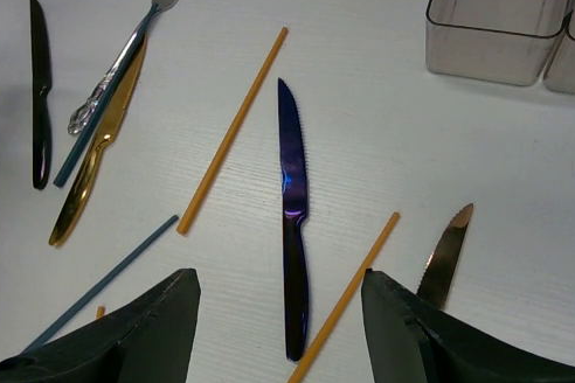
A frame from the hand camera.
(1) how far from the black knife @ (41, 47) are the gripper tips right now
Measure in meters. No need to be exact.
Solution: From the fingertips, the distance to the black knife @ (41, 47) comes to 0.42 m.
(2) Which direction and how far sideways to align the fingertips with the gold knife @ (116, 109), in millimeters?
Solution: The left/right gap between the gripper fingers and the gold knife @ (116, 109) measures 144 mm left.
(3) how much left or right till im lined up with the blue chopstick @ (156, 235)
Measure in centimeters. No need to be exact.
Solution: Measured sideways from the fingers, the position of the blue chopstick @ (156, 235) is 10 cm left.
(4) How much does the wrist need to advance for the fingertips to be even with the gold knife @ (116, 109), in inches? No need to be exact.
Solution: Looking down the gripper's axis, the fingertips are behind the gold knife @ (116, 109) by 10 in.
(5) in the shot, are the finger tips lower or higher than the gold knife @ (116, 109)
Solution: In the shot, the finger tips appear lower than the gold knife @ (116, 109).
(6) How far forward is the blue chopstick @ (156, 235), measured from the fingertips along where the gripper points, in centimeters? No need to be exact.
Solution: Moving straight along its axis, the tool tip reaches the level of the blue chopstick @ (156, 235) after 14 cm.
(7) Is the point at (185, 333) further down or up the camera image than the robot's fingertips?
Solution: In the camera image, the point at (185, 333) appears further down.
